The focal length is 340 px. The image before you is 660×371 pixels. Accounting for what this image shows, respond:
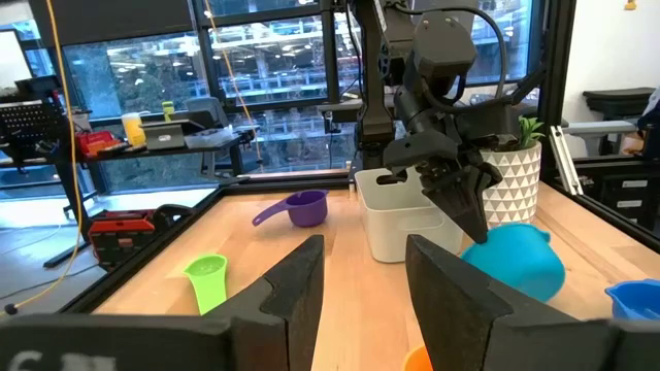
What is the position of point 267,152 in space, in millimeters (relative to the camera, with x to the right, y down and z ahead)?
(-675, -382, 3459)

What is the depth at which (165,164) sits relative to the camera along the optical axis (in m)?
3.492

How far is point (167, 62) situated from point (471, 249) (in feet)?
12.013

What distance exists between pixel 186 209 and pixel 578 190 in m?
0.758

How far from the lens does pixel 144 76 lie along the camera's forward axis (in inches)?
130.02

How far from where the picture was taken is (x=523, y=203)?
0.495 m

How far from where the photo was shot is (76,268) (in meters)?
2.458

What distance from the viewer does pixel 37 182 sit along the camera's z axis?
350.2cm

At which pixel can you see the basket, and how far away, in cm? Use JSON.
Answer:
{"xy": [407, 217], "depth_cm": 42.9}

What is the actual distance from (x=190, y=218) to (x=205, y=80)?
10.032 feet

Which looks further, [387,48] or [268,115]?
[268,115]

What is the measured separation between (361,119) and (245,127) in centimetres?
200.9

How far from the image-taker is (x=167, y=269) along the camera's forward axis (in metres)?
0.497

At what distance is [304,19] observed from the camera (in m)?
3.123

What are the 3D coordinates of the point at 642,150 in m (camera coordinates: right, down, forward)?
(0.676, -0.083, 0.720)

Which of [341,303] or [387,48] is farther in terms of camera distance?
[387,48]

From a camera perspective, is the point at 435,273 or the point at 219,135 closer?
the point at 435,273

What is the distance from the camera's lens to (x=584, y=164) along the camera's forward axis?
710 mm
